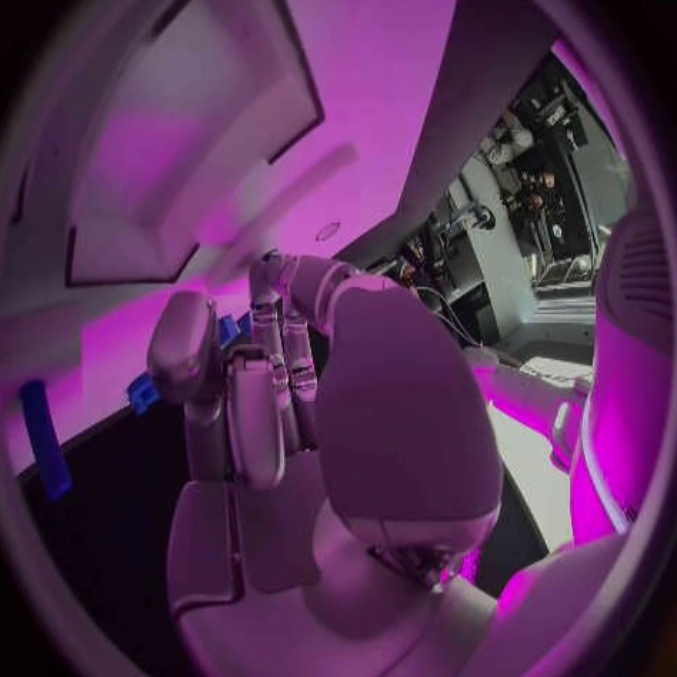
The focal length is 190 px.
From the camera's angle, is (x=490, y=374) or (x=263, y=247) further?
(x=490, y=374)

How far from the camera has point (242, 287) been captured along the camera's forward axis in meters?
0.140

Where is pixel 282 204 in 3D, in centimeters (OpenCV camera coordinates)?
(-2.9, -5.5, 8.7)

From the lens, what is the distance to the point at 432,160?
144 mm

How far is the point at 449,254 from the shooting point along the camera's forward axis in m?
1.201

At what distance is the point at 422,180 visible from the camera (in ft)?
0.588

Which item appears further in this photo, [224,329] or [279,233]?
[224,329]

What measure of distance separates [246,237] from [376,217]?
17.2 centimetres

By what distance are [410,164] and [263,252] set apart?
13.7 cm

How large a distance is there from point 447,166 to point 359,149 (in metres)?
0.167

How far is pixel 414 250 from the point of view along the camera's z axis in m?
0.564

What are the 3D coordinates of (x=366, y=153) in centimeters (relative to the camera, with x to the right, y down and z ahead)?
(1.7, -8.8, 9.3)

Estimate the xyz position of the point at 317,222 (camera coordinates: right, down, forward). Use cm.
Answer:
(-1.5, -6.9, 13.1)

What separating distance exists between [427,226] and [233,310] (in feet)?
1.679

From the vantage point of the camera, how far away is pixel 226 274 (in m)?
0.108

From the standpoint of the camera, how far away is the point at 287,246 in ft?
0.437

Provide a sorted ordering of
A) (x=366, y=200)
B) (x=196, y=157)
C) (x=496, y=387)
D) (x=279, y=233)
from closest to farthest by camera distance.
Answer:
1. (x=196, y=157)
2. (x=279, y=233)
3. (x=366, y=200)
4. (x=496, y=387)

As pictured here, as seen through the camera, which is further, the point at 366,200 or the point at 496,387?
the point at 496,387

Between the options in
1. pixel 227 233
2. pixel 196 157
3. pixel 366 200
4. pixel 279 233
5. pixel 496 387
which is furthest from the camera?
pixel 496 387

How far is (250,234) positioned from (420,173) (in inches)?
6.94

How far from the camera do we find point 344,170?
9.7 centimetres

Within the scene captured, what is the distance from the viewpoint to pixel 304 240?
144 mm

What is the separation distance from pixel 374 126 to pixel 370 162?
0.092 feet
